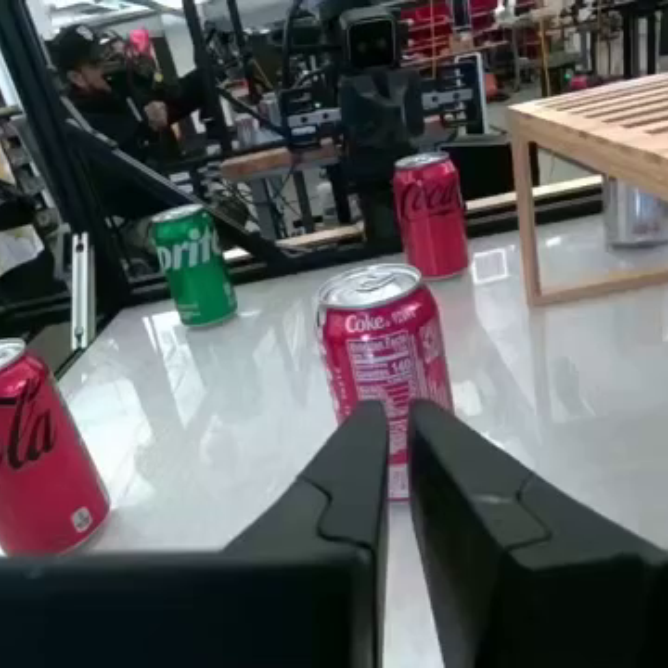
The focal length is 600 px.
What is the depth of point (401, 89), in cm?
54.0
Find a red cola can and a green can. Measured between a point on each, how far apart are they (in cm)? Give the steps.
Red cola can: at (429, 205), depth ≈ 60.0 cm
Green can: at (182, 231), depth ≈ 62.0 cm
Gap across the image ≈ 25.2 cm
Depth gap = 62.0 − 60.0 = 2.0 cm
Total distance = √(gap across the image² + depth gap²) = √(25.2² + 2.0²) = 25.3 cm
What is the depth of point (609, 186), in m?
0.604
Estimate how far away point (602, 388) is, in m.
0.393
